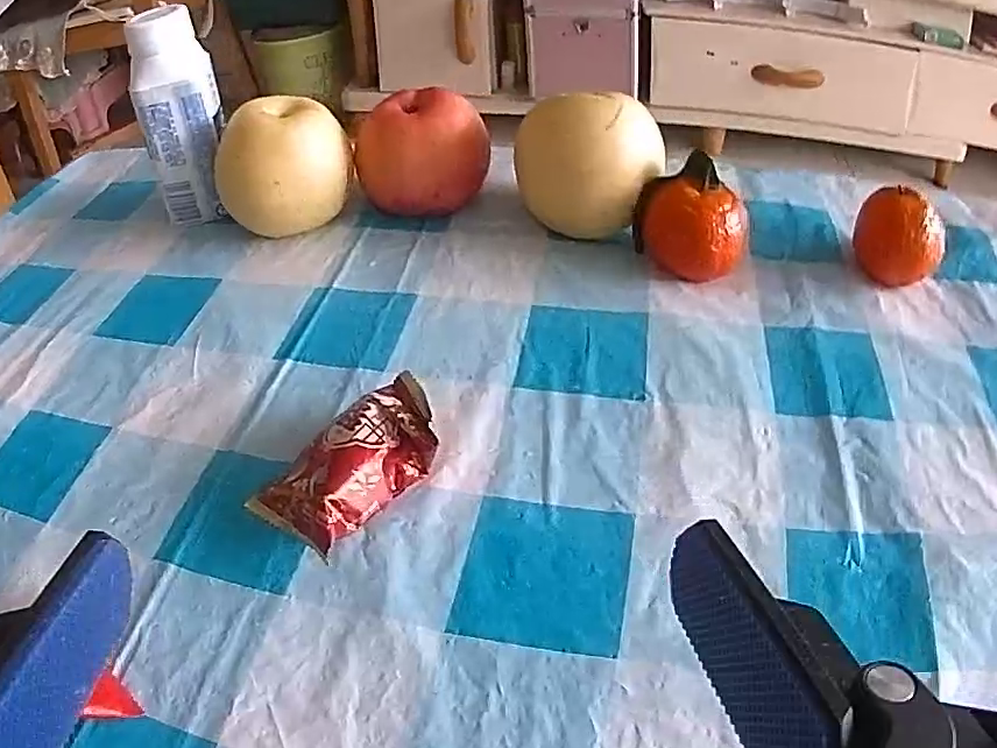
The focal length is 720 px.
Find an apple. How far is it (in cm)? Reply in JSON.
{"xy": [283, 159], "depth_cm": 36.8}
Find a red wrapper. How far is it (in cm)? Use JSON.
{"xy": [374, 453], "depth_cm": 24.2}
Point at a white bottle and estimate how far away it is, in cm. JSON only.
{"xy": [174, 75], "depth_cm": 37.2}
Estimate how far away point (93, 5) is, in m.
1.265
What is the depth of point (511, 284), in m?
0.347
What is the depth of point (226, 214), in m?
0.437
